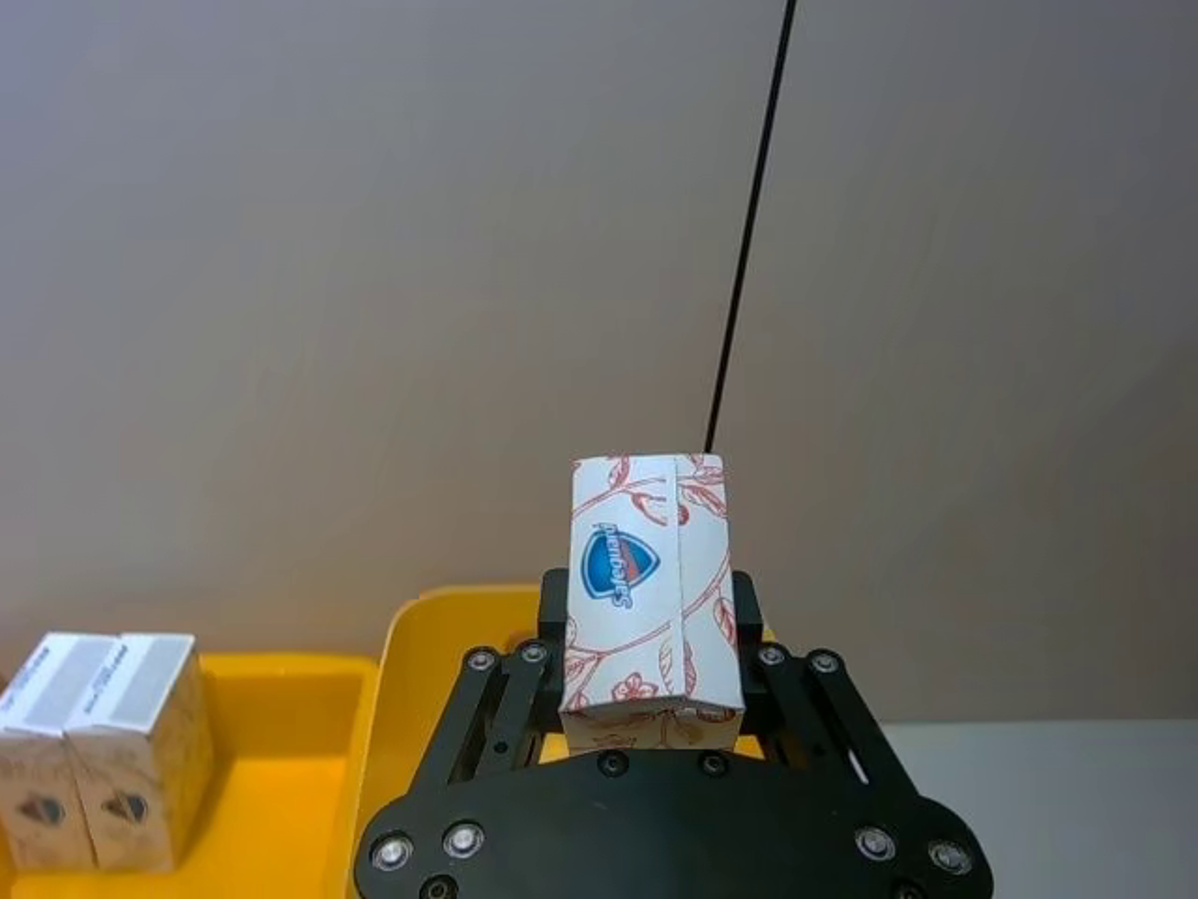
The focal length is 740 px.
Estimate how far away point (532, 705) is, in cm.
14.0
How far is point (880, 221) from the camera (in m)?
0.329
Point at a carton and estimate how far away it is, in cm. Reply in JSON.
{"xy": [650, 663], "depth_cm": 14.2}
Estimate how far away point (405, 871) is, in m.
0.104
